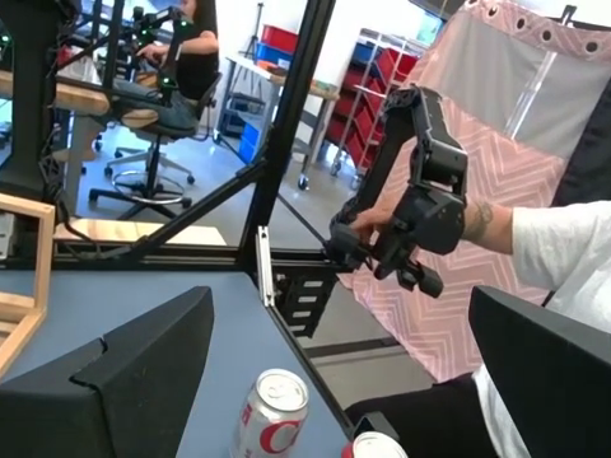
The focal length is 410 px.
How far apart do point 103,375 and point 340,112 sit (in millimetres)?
4596

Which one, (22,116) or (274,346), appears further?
(274,346)

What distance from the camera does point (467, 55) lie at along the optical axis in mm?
2028

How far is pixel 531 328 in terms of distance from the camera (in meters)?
0.082

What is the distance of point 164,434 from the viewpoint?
0.256ft

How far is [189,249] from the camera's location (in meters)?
0.779

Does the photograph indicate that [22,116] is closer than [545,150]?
Yes

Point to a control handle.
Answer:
(410, 209)

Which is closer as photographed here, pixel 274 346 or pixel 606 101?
pixel 274 346

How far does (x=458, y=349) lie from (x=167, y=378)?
1884 millimetres

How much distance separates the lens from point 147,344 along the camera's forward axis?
7.1cm

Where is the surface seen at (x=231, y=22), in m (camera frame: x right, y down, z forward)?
(-0.673, -1.866, 3.699)

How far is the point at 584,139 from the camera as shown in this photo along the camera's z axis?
1.562m

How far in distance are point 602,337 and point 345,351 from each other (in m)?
1.951

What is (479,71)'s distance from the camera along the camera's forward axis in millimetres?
1969

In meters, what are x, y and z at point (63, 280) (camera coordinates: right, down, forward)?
(-0.380, 0.081, 0.638)

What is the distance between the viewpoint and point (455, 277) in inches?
69.88

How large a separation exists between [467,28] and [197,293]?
2.331 meters
